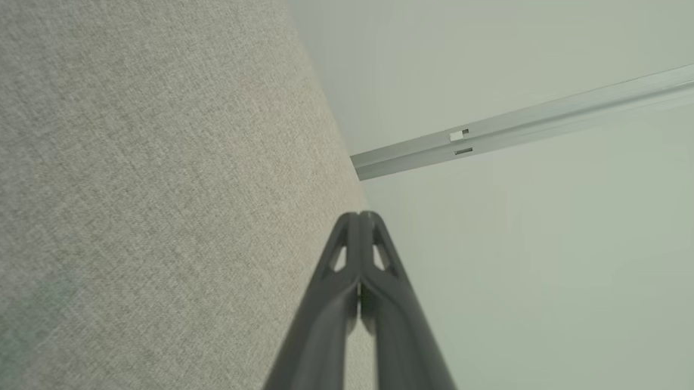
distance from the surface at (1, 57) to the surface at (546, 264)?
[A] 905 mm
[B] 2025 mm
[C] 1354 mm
[A] 905 mm
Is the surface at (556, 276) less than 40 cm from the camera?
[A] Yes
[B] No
[B] No
